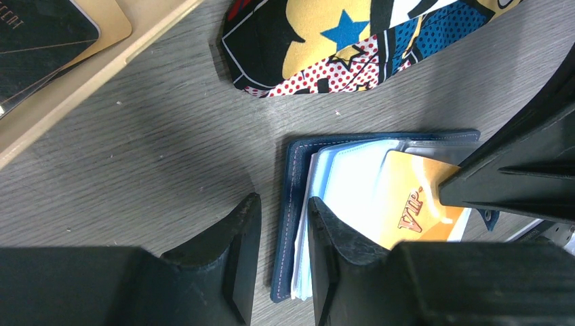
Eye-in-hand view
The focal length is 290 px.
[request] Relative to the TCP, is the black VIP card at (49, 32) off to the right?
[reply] No.
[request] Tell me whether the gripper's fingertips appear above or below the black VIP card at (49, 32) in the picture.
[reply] Below.
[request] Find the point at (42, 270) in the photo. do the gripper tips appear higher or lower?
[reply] Higher.
